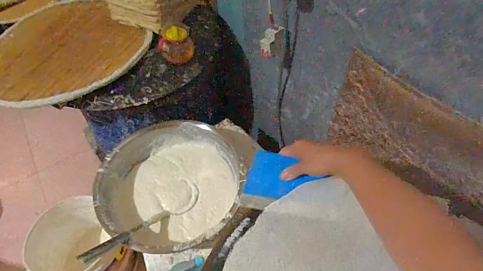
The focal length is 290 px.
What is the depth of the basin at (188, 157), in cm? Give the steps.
Edges: (92, 185), (243, 184)
True span: about 42.4 cm
Span in pixels = sqrt((243 - 92)^2 + (185 - 184)^2) = 151 px
Depth = focal length * true span / span in pixels = 290 * 42.4 / 151 = 81.4 cm
